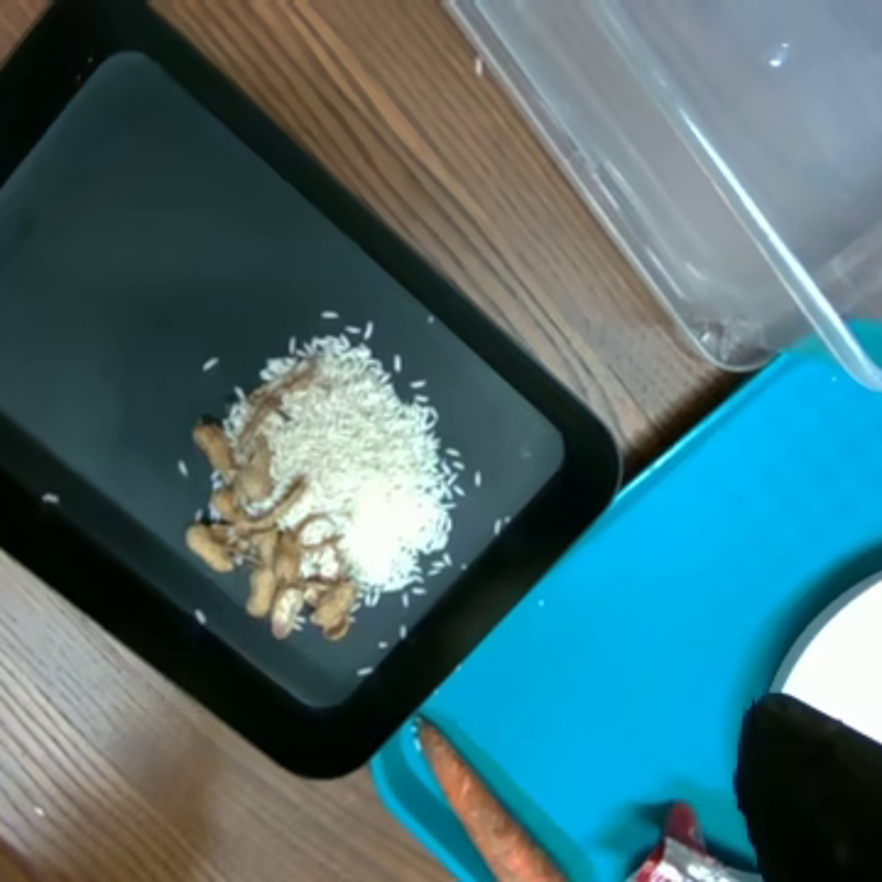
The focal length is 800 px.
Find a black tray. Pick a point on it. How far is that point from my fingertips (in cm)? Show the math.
Where the fingertips would meet: pixel (355, 724), depth ≈ 9.5 cm
Black tray: pixel (79, 265), depth ≈ 32.0 cm
Ahead = object depth - fingertip depth = 32.0 - 9.5 = 22.5 cm
Right of the fingertips ≈ -11.4 cm
Down from the fingertips ≈ -10.5 cm
Distance = √(ahead² + right² + down²) = √(22.5² + (-11.4)² + (-10.5)²) = 27.3 cm
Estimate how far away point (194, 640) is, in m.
0.345
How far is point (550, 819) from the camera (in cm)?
37.2
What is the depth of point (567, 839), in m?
0.374
